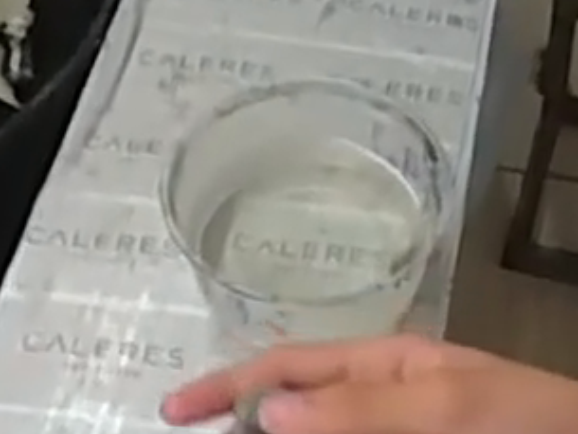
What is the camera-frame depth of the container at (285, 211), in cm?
53.5
